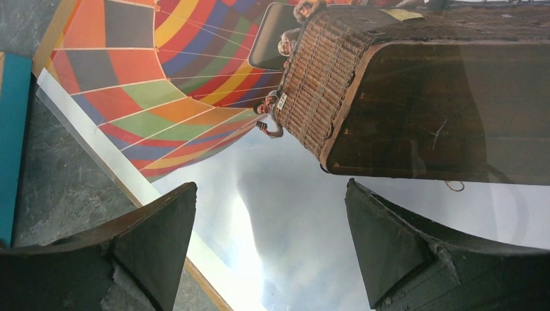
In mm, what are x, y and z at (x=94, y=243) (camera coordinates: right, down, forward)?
(-45, 22, 69)

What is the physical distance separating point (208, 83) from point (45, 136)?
7.08 inches

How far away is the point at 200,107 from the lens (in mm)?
190

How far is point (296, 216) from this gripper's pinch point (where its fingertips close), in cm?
2.8

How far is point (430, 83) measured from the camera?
0.140 m

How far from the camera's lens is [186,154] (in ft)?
0.630

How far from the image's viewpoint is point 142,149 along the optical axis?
0.206 metres

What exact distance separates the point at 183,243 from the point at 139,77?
0.143 metres

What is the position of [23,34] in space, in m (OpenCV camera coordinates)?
(-0.242, -0.118, 0.269)

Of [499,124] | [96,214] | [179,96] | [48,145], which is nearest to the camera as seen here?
[499,124]

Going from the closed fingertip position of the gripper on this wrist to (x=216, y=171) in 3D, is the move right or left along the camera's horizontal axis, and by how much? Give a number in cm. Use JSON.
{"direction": "left", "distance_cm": 3.6}

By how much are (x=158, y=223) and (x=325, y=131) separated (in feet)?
0.329

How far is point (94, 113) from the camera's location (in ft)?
0.735

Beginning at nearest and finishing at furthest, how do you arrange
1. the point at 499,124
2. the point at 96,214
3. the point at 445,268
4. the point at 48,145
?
the point at 445,268 < the point at 499,124 < the point at 96,214 < the point at 48,145

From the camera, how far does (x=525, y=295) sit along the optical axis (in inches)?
1.87

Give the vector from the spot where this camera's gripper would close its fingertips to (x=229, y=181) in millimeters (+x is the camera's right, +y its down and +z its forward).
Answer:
(-27, -1, 31)

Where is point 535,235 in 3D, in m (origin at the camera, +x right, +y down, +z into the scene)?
(0.117, 0.035, 0.125)

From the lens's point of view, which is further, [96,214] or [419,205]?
[96,214]

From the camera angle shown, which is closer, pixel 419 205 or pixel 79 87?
pixel 419 205

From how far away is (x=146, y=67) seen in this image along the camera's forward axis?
0.207 metres

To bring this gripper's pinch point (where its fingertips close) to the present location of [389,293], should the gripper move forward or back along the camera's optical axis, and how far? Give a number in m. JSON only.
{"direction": "back", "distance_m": 0.056}

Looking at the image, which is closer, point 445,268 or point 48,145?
point 445,268

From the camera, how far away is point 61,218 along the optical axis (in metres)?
0.244

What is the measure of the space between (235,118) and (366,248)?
0.358 ft

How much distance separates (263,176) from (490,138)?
0.118 m

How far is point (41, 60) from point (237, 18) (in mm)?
200

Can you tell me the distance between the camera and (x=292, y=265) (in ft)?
0.539
